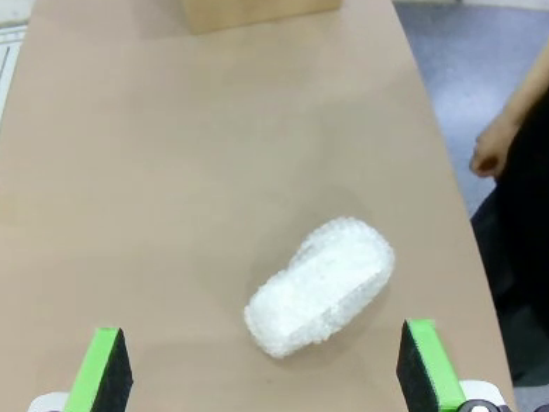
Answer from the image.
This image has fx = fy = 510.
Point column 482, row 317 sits 20.9 in from the camera.
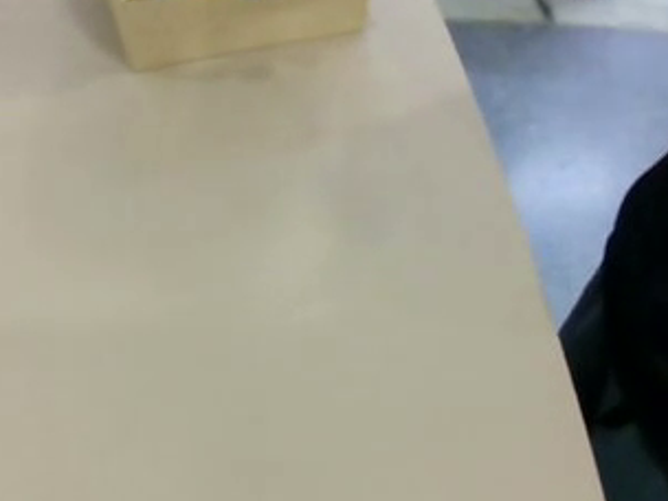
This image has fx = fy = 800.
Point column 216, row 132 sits 27.6 in from the camera.
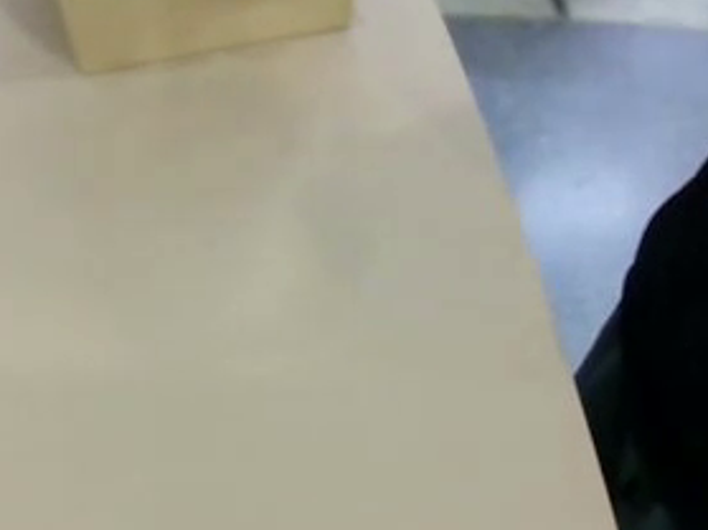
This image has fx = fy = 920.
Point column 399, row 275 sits 25.7 in from the camera.
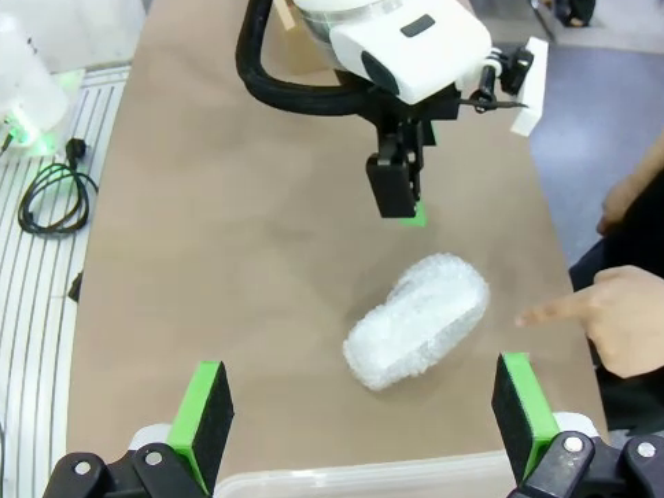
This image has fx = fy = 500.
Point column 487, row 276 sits 22.0 in from the camera.
